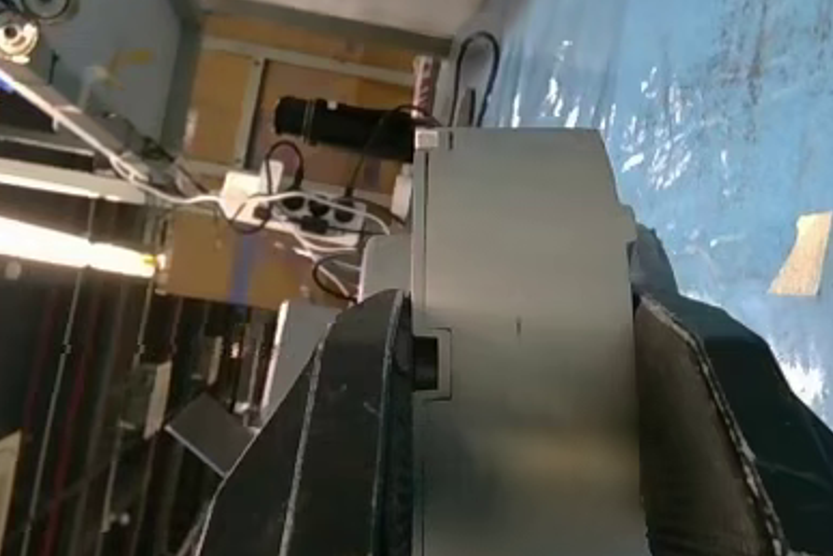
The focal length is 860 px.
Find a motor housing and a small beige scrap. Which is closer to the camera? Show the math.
Motor housing: pixel (519, 417), depth ≈ 9.0 cm
Small beige scrap: pixel (801, 255), depth ≈ 24.1 cm
Comparison: 9.0 < 24.1
Closer: motor housing
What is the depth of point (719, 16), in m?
0.327
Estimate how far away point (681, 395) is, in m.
0.077
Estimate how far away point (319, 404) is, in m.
0.074
